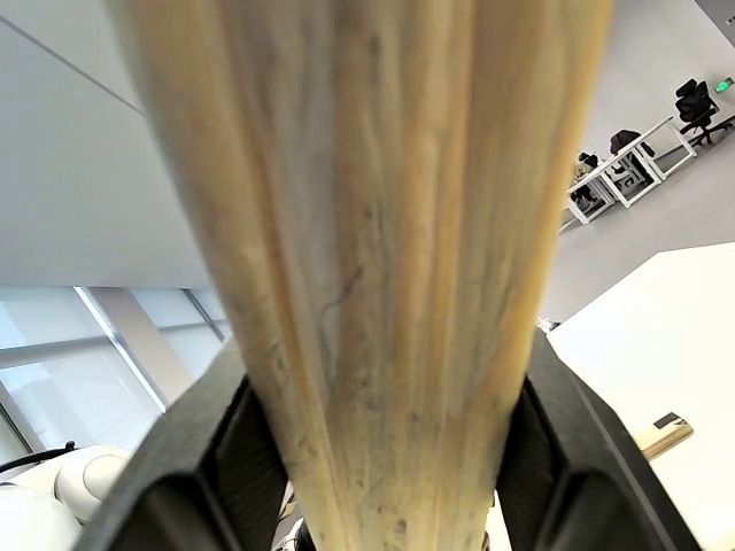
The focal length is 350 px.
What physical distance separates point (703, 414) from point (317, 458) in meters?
0.410

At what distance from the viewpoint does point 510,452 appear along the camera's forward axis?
6.6cm

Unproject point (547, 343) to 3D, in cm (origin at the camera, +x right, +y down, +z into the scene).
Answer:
(3.3, 1.0, 7.0)

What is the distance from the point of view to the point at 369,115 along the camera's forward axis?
40mm

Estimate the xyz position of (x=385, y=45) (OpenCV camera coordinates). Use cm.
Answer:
(0.0, -2.6, 3.6)

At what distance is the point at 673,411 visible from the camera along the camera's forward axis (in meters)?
0.352

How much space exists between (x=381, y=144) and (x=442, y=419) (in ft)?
0.147

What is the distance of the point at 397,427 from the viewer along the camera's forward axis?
0.199 feet

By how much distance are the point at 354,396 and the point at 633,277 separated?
832mm

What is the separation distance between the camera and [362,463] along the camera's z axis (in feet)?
0.216

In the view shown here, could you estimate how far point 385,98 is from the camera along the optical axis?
0.039m

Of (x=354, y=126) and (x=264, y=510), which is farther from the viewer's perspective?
(x=264, y=510)

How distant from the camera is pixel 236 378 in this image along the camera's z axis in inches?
2.46

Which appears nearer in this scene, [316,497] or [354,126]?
[354,126]

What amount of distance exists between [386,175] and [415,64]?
0.012m

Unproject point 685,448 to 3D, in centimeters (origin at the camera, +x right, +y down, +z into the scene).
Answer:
(26.9, 13.9, 30.7)

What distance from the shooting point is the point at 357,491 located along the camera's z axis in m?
0.070

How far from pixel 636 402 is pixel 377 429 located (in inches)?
18.03

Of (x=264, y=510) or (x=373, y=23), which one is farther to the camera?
(x=264, y=510)

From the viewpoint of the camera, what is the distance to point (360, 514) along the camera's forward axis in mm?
74
